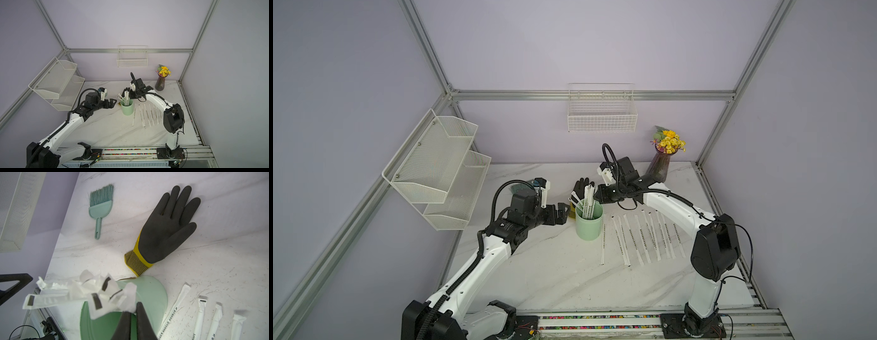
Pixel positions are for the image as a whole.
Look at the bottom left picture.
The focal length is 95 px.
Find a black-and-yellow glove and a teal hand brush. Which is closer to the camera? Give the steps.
Black-and-yellow glove: at (167, 230), depth: about 23.1 cm
Teal hand brush: at (100, 205), depth: about 36.7 cm
Depths: 23.1 < 36.7
Answer: black-and-yellow glove
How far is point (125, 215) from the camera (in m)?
0.318
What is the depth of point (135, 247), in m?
0.272
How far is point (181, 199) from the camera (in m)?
0.225
